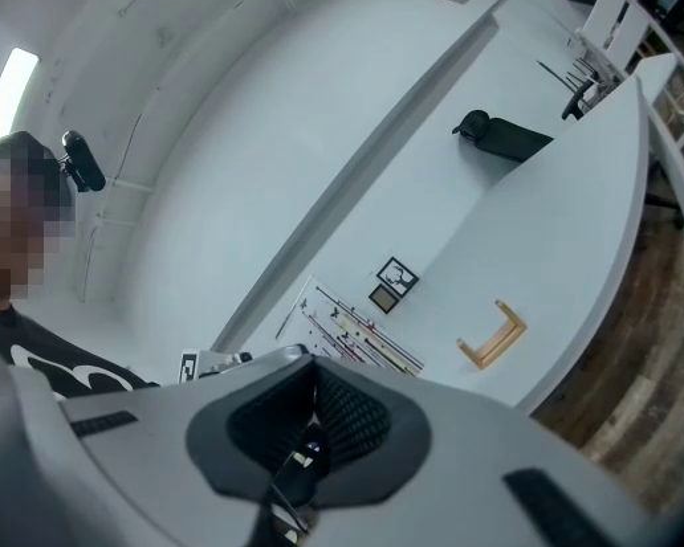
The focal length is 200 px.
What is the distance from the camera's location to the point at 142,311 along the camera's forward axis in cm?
147.7

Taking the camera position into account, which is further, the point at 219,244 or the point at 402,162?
the point at 219,244

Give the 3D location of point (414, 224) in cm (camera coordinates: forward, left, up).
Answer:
(109.6, -41.5, 27.5)

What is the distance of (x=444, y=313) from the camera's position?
610 millimetres

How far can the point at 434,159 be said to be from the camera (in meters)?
1.036

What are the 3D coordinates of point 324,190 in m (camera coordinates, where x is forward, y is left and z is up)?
(1.050, 0.095, 0.463)

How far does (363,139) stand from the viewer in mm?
975

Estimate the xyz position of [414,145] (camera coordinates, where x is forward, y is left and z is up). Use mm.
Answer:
(1046, -449, 765)

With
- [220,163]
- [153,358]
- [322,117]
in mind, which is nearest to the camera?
[322,117]

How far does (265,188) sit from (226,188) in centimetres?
33.4

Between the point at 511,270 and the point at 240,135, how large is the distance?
5.369 ft

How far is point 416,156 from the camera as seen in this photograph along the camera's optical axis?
1053 mm

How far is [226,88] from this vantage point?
1.115 meters

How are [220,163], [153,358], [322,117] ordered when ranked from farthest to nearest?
[153,358] → [220,163] → [322,117]

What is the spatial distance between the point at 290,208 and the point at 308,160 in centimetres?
30.2

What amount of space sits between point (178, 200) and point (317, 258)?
1.280 meters

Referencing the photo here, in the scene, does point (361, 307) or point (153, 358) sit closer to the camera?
point (361, 307)

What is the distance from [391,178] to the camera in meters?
1.095

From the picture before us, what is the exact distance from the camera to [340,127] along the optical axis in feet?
3.263

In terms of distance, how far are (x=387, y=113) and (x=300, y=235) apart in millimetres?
890

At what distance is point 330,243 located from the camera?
119.7 centimetres

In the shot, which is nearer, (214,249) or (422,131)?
(422,131)

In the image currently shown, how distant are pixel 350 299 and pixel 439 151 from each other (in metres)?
1.044
